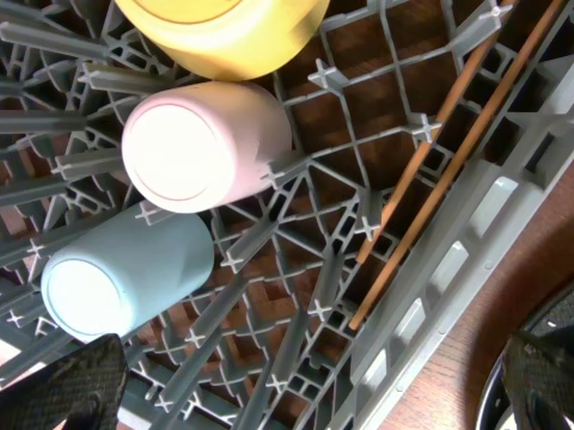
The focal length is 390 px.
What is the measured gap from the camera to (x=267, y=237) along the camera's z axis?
259 mm

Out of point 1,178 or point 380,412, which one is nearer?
point 380,412

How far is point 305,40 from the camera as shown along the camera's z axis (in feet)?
0.682

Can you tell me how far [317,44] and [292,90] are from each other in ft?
0.108

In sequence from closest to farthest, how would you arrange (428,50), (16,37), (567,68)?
(567,68), (16,37), (428,50)

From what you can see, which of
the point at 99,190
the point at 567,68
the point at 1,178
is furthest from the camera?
the point at 1,178

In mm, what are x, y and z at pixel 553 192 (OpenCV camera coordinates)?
(179, -15, 247)

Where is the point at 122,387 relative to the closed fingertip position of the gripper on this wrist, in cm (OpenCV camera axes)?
(-4.7, 0.8, 0.2)

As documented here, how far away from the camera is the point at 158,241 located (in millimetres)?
239

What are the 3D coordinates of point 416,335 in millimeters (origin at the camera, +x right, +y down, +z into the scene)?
(67, 62, 196)

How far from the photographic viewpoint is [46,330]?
35.2 cm

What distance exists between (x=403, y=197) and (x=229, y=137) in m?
0.139

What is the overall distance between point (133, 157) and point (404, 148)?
169 mm

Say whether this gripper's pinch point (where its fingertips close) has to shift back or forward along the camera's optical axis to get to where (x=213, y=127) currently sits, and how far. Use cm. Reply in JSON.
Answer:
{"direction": "forward", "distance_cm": 7.9}

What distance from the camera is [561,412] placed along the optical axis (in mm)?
71

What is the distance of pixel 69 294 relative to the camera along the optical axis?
8.45 inches

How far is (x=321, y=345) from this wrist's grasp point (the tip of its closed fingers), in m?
0.221

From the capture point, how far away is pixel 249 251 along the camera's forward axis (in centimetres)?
22.4

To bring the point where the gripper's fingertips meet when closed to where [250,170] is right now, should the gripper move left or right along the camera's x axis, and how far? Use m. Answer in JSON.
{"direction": "left", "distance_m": 0.024}

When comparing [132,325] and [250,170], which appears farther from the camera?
[132,325]

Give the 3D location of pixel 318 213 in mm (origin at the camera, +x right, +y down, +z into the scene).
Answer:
(22, -1, 265)

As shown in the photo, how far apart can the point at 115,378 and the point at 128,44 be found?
0.794 ft

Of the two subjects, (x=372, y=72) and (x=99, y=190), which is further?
(x=99, y=190)

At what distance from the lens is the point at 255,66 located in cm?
20.7

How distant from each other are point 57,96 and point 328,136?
20.3cm

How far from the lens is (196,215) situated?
0.276m

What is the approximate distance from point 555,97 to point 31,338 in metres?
0.432
